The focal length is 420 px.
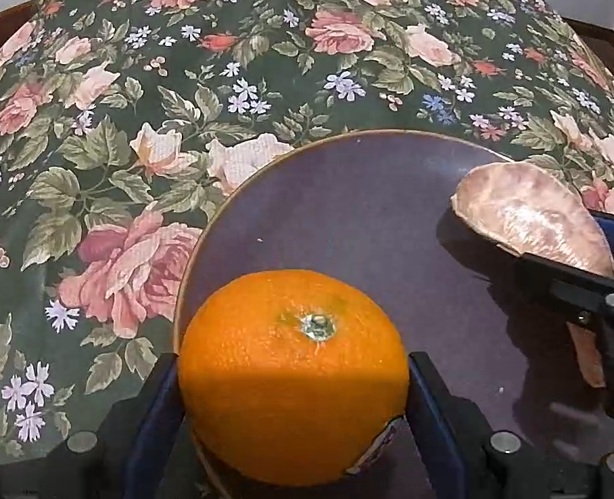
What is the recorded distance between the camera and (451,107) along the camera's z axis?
0.806 feet

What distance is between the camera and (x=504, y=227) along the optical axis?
145 millimetres

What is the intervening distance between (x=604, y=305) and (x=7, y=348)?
0.674ft

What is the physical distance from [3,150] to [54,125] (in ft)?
0.152

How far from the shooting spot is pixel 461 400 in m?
0.089

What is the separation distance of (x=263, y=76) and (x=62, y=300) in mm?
171

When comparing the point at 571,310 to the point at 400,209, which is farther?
the point at 400,209

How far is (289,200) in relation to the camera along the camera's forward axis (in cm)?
16.9

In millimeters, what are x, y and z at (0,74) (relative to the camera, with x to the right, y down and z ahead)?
(-293, -170, 293)

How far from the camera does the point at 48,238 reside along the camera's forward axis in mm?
149

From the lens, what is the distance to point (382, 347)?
99 mm

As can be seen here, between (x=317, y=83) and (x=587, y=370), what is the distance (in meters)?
0.210

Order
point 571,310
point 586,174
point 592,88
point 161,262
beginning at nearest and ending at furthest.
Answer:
point 571,310 < point 161,262 < point 586,174 < point 592,88

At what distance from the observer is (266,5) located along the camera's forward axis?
10.40 inches

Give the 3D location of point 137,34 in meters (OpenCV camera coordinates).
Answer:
(-0.130, -0.168, 0.273)

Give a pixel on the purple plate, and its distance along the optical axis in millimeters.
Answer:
[362,197], 179 millimeters

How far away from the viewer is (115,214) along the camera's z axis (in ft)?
0.565

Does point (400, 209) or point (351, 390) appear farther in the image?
point (400, 209)
